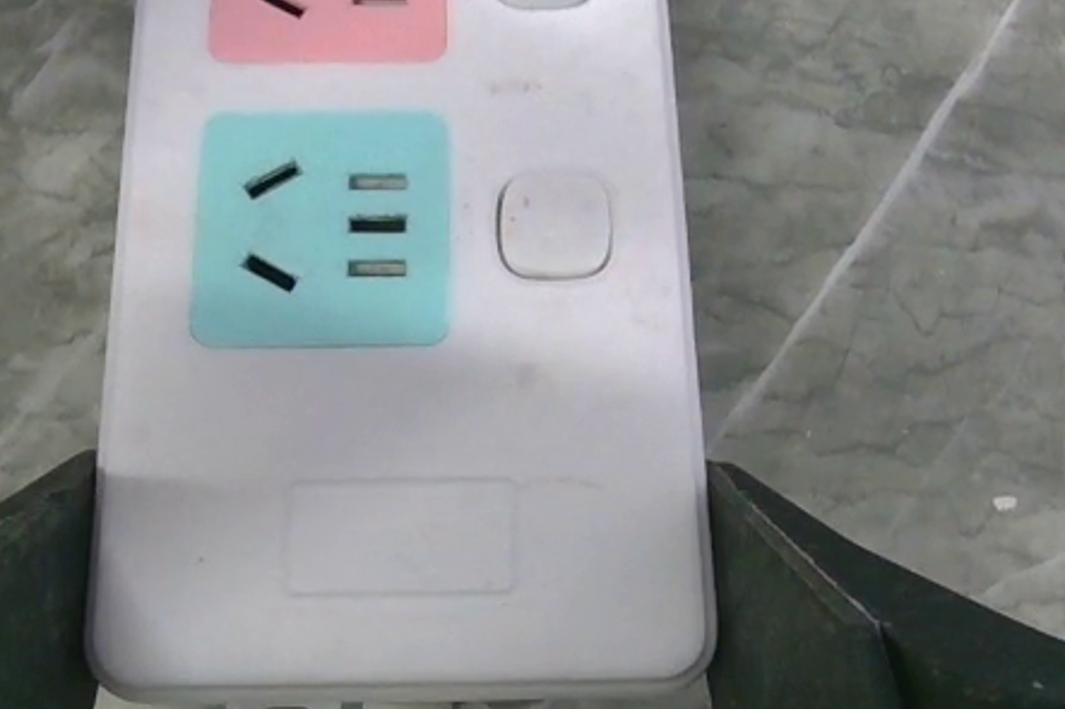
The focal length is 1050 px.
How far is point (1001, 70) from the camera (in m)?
0.20
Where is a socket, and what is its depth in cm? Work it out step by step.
Position in the image: (323, 231)
Edge pixels: (195, 229), (448, 229)
Apparent size = 448 − 195 = 253 px
Physical size ≈ 3.4 cm
Depth = focal length × physical size ÷ apparent size = 1050 × 3.4 ÷ 253 = 14.1 cm
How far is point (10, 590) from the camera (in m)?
0.11
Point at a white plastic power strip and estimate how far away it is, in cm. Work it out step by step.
Position in the image: (407, 527)
Edge pixels: (114, 289), (688, 289)
Apparent size = 688 − 114 = 574 px
Physical size ≈ 7.6 cm
Depth = focal length × physical size ÷ apparent size = 1050 × 7.6 ÷ 574 = 13.9 cm
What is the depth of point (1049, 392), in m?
0.19
